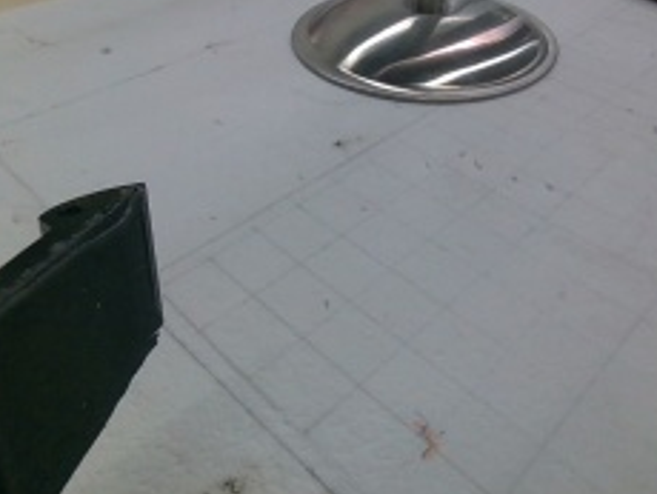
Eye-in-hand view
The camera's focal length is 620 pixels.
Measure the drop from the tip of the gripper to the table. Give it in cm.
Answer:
7.5
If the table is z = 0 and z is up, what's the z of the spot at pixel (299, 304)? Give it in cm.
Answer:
0.0
